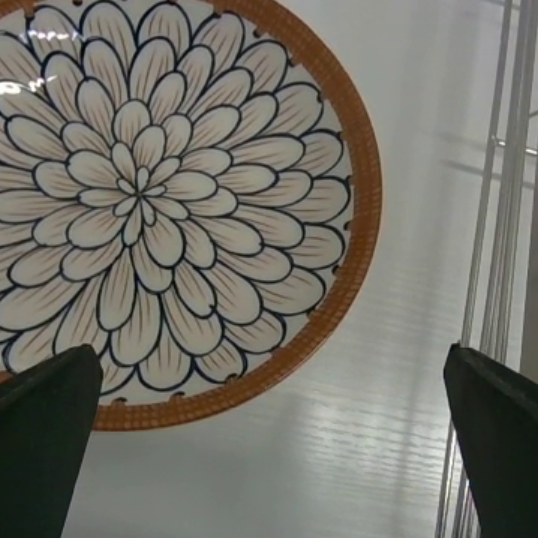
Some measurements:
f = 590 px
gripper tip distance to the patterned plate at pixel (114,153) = 6.1 in
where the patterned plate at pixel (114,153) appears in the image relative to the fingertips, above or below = above
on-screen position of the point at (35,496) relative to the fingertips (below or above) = below
